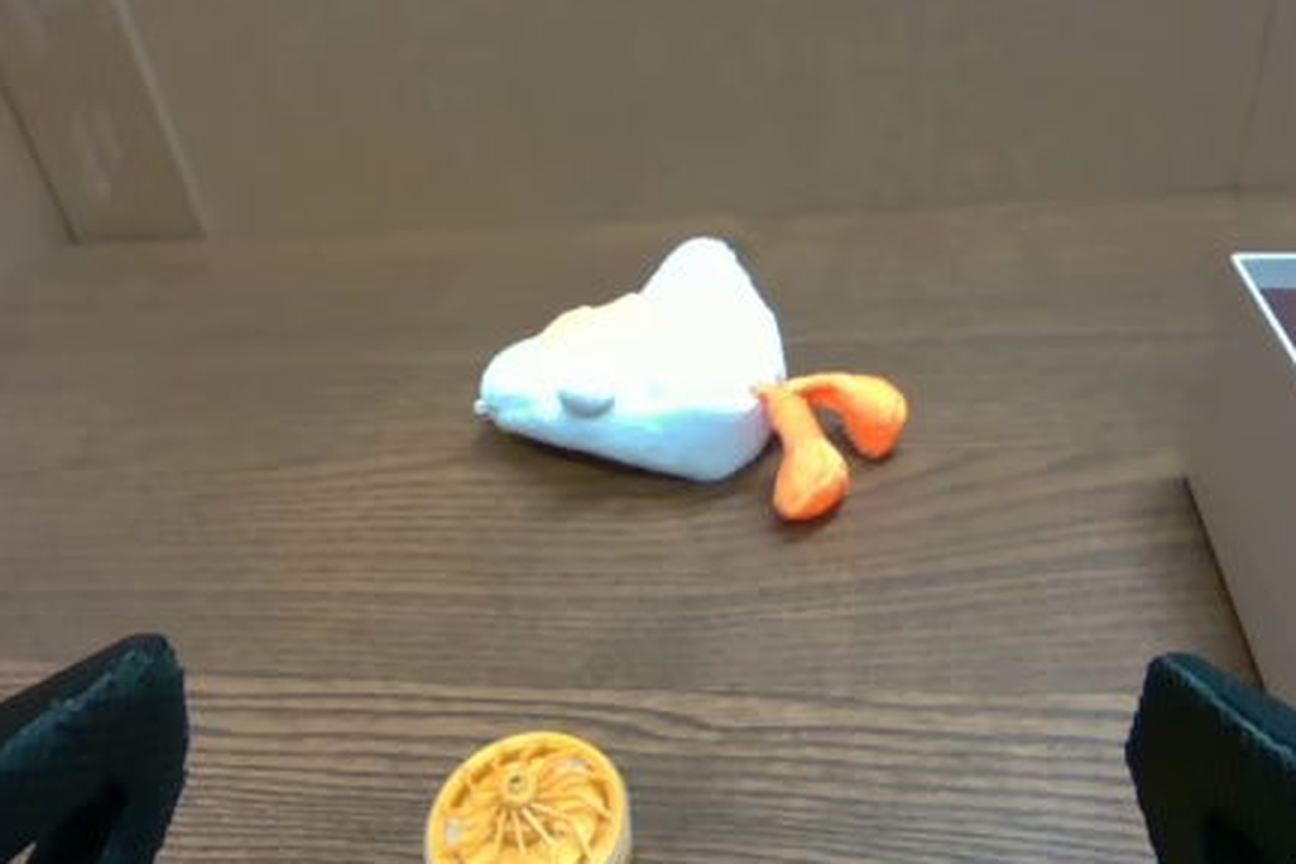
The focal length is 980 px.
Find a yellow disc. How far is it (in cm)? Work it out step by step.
Position in the image: (532, 802)
Edges: (436, 805), (625, 805)
Span in pixels = 625 − 436 = 189 px
Actual span ≈ 4.9 cm
Depth = focal length × actual span ÷ span in pixels = 980 × 4.9 ÷ 189 = 25.4 cm
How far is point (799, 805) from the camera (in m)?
0.263
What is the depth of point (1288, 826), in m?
0.073
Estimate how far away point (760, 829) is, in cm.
25.8
